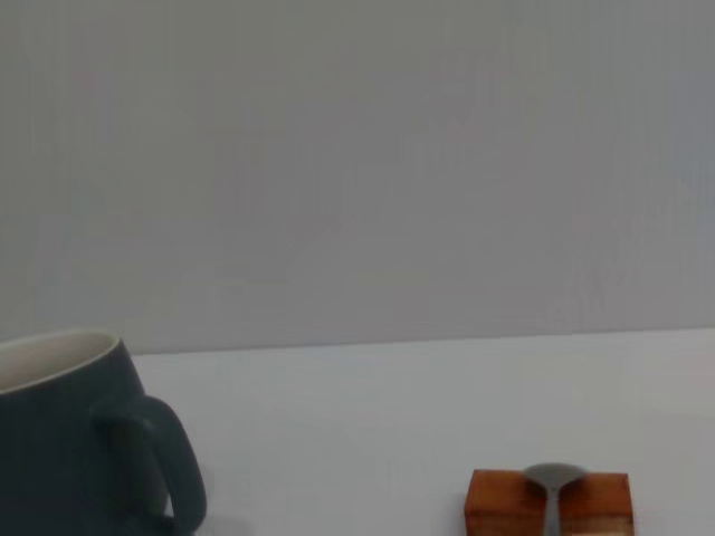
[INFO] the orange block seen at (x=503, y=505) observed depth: 26 centimetres
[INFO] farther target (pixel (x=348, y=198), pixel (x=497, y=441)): pixel (x=348, y=198)
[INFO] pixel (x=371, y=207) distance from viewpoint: 49 centimetres
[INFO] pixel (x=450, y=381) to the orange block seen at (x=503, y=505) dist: 17 centimetres
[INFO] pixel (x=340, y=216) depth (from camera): 49 centimetres
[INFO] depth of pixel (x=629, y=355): 45 centimetres
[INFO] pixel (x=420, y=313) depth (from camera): 51 centimetres
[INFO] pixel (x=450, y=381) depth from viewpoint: 44 centimetres
